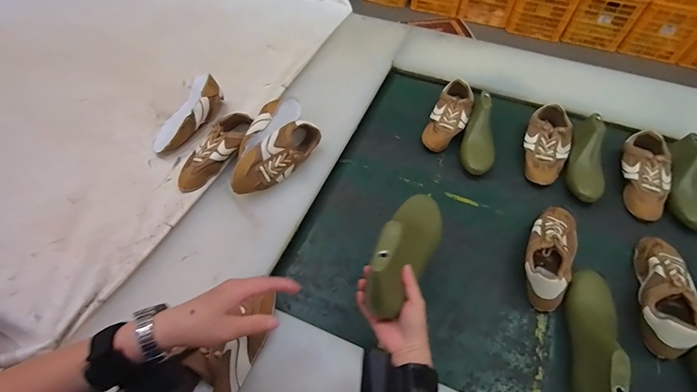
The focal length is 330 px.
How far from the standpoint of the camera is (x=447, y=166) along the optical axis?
871mm

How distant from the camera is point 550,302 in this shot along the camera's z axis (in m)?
0.630

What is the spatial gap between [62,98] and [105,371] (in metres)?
0.966

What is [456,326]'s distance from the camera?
2.067ft

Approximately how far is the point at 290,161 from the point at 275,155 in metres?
0.037

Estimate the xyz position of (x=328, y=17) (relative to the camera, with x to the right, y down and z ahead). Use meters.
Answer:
(-0.075, -0.662, 1.225)

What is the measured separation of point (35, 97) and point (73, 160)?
1.076 ft

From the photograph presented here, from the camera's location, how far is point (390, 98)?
101.4cm

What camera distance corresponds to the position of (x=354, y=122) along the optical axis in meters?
0.930

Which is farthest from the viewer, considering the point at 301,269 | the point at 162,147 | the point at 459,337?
the point at 162,147

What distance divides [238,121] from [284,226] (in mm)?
310

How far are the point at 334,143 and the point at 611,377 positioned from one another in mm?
698

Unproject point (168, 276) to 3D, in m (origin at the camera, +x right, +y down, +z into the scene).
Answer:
(-0.341, 0.153, 0.628)

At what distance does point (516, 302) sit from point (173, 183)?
30.62 inches

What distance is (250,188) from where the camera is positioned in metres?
0.719

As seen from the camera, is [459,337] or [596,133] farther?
[596,133]

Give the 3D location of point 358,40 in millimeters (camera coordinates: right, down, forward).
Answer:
(34, -549, 1166)

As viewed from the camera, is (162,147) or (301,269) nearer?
(301,269)

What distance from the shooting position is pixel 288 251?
0.725 metres

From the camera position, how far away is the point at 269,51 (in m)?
1.091

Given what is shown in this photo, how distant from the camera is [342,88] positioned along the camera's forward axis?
1004 mm

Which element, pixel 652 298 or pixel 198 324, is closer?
pixel 198 324

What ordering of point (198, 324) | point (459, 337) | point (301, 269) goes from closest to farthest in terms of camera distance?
point (198, 324), point (459, 337), point (301, 269)
